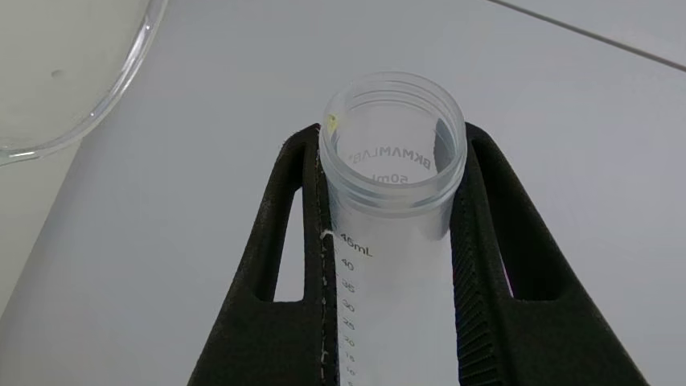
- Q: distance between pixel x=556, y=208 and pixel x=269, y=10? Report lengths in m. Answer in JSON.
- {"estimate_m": 0.27}
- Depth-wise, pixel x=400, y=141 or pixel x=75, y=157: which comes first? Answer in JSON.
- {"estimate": "pixel x=400, y=141"}
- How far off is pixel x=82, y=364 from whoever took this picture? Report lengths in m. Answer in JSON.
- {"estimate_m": 0.35}
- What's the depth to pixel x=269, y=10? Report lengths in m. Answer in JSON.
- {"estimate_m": 0.40}
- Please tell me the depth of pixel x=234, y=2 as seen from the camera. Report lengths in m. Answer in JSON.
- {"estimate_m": 0.40}
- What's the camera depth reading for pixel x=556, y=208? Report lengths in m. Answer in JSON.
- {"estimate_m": 0.40}
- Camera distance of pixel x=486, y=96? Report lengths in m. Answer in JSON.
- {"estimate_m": 0.41}
